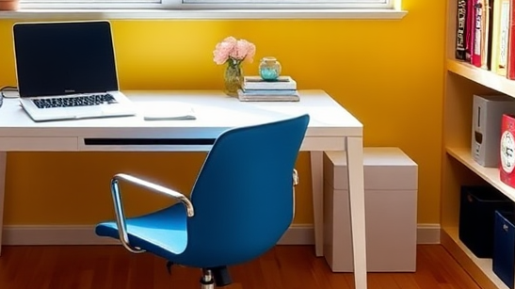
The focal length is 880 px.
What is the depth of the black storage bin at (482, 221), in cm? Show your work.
Endpoints: (486, 184), (486, 258)
Physical size ≈ 30.6 cm
Size in the image = 258 − 184 = 74 px
Distance = focal length × physical size ÷ size in the image = 880 × 30.6 ÷ 74 = 363.9 cm
